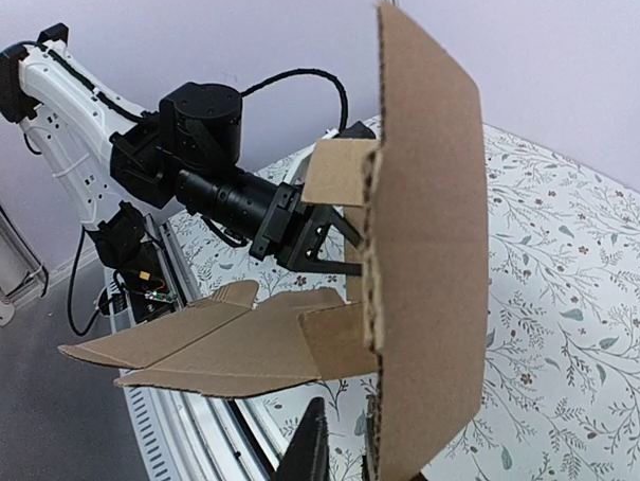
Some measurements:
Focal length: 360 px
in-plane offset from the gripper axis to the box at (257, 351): left 4.8 cm; down 6.0 cm
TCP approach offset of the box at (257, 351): 8.4 cm
